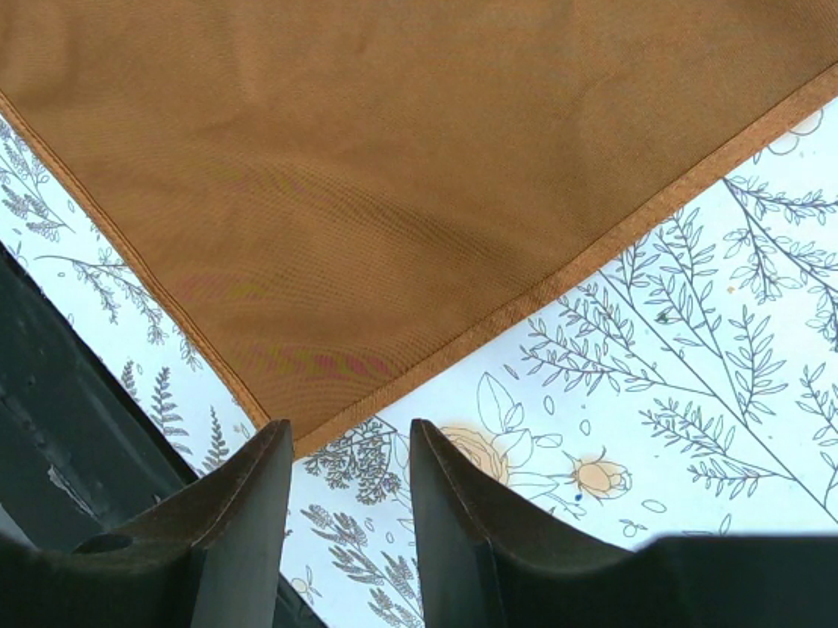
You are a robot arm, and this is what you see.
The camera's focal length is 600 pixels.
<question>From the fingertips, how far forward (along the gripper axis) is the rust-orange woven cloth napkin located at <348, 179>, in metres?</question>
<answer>Roughly 0.113 metres ahead of the tips.</answer>
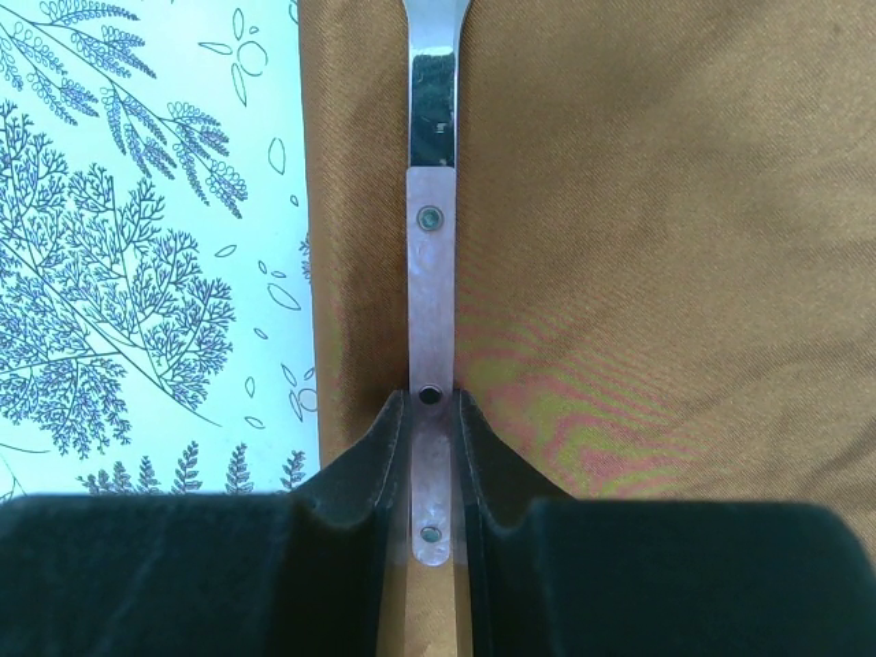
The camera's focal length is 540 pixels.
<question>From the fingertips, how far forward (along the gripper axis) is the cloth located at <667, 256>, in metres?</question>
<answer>Roughly 0.017 metres ahead of the tips.</answer>
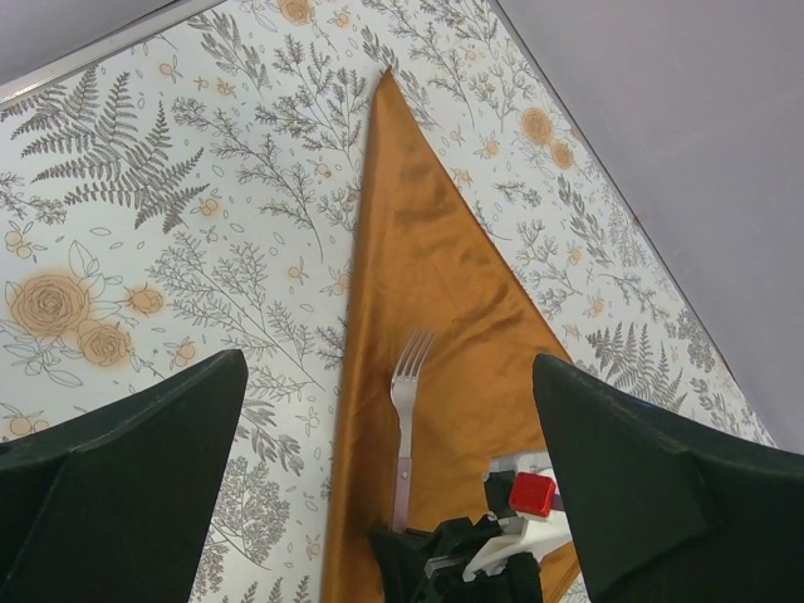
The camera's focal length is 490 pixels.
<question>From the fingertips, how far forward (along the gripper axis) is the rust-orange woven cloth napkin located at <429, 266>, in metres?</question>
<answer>Roughly 0.221 metres ahead of the tips.</answer>
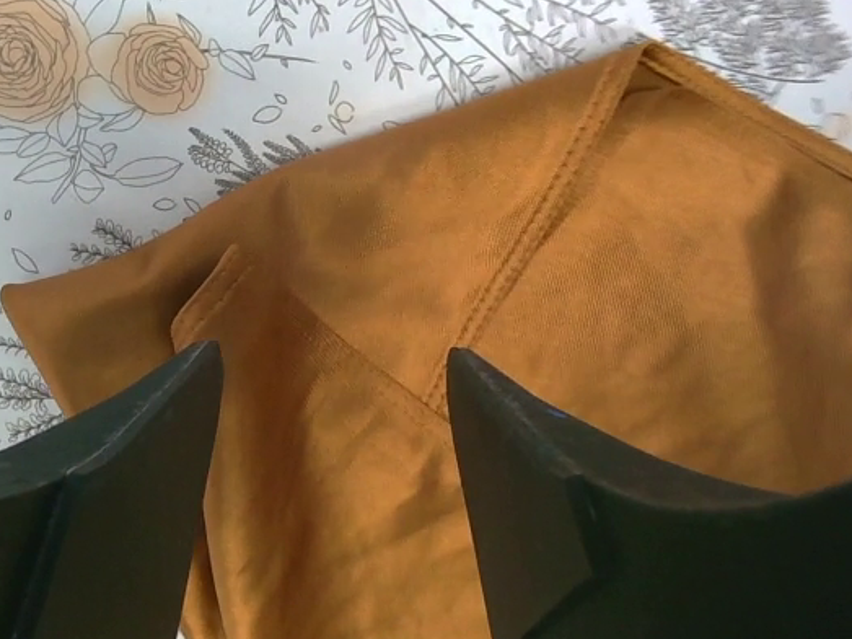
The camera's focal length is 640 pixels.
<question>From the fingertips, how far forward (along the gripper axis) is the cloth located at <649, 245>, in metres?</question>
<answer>Roughly 0.064 metres ahead of the tips.</answer>
